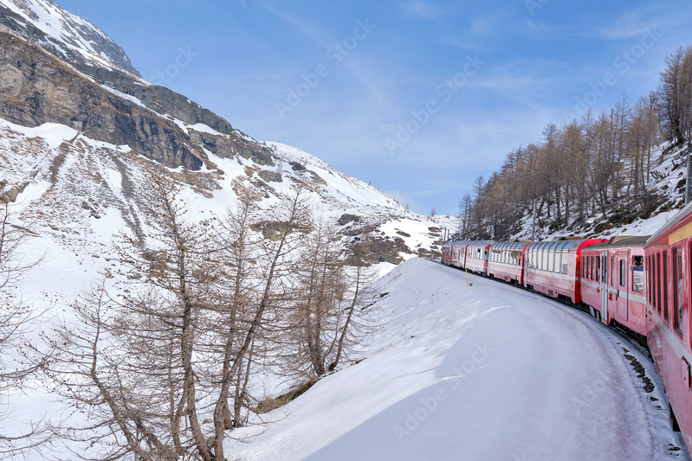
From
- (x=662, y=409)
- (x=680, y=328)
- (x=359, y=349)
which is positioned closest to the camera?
(x=680, y=328)

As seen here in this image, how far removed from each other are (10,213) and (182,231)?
3899 millimetres

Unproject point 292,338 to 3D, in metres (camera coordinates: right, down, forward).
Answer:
(-2.54, 5.23, 20.76)

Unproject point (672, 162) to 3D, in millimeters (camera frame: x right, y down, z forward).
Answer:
(35972, -7514, 45216)

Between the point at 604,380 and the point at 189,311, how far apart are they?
1052 cm

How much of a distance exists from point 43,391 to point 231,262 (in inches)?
684

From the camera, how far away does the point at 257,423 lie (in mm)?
16325

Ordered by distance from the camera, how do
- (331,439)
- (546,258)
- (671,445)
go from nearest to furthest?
(671,445), (331,439), (546,258)

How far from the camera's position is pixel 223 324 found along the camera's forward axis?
13442 mm

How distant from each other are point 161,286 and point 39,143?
79715 millimetres

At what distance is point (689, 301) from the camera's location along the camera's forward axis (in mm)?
4453

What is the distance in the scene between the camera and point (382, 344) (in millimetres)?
25620

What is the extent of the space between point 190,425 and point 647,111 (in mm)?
58251

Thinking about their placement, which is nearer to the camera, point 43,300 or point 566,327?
point 566,327

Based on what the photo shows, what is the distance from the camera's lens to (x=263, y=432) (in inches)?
569

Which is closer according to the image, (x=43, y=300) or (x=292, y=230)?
(x=292, y=230)

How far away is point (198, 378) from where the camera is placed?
12918 mm

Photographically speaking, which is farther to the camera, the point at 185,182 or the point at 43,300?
the point at 43,300

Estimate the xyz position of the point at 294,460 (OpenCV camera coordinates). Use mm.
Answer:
(-1122, 5143, 9550)

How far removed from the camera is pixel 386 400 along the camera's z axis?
429 inches

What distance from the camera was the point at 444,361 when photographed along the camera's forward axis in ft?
42.6

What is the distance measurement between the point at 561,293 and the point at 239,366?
15102 millimetres

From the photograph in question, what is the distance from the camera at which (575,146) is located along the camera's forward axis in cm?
5116
